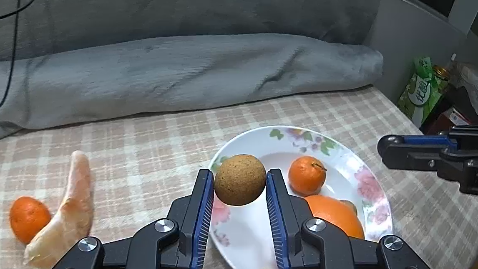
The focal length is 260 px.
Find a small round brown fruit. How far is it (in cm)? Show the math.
Pixel: (241, 175)
Endpoints: (240, 154), (240, 205)
Size in the image = 205 - 154 = 51 px
Physical size ≈ 2.5 cm
Depth = focal length * physical size / size in the image = 260 * 2.5 / 51 = 12.7 cm
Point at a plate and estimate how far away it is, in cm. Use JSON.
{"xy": [241, 235], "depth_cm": 18.3}
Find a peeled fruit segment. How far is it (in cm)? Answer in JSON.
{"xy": [69, 224], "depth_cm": 14.3}
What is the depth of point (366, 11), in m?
0.406
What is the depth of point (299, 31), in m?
0.381
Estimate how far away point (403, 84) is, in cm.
68.5
